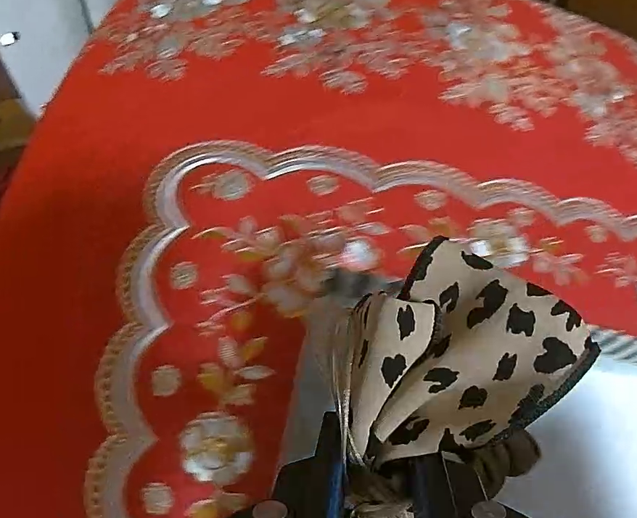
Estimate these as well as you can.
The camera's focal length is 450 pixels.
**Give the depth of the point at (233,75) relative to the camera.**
23.8 centimeters

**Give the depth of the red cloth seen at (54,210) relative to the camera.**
19.1 centimeters

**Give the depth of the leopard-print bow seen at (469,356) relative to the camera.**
9.2 centimeters

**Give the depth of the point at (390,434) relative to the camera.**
9.0 centimeters

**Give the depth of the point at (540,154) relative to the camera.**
23.6 centimeters

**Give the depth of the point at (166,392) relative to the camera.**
15.9 centimeters

